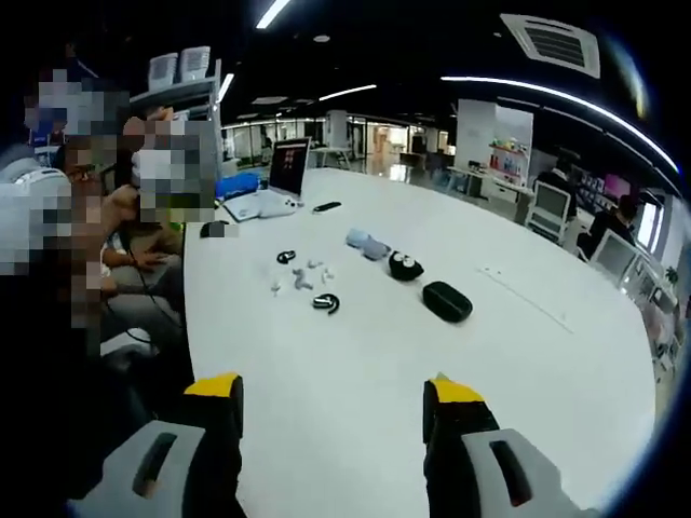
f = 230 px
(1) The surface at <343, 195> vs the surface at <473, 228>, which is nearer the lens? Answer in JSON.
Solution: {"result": "surface at <473, 228>"}
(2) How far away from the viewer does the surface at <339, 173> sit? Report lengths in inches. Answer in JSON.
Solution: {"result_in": 59.9}
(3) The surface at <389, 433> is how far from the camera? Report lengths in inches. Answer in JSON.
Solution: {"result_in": 7.5}
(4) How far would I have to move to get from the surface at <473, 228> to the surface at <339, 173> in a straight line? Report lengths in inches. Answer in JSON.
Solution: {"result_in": 43.8}
